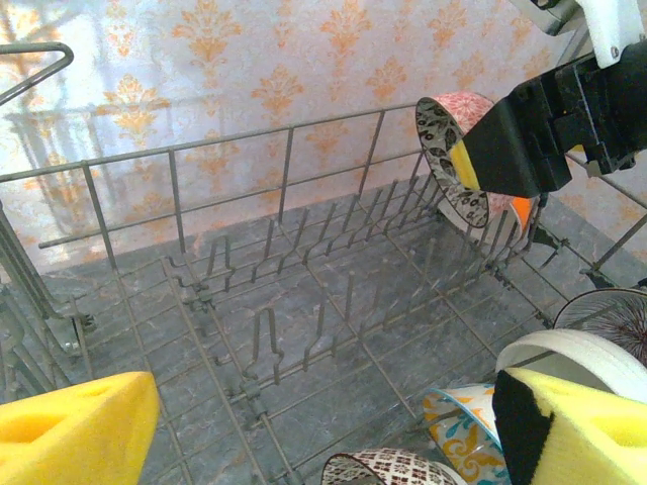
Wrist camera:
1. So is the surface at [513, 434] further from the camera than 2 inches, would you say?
yes
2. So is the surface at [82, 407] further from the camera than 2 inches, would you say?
yes
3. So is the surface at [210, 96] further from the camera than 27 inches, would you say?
no
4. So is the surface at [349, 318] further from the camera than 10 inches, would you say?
yes
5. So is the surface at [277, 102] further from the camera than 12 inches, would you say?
yes
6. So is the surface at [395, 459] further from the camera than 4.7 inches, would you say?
yes
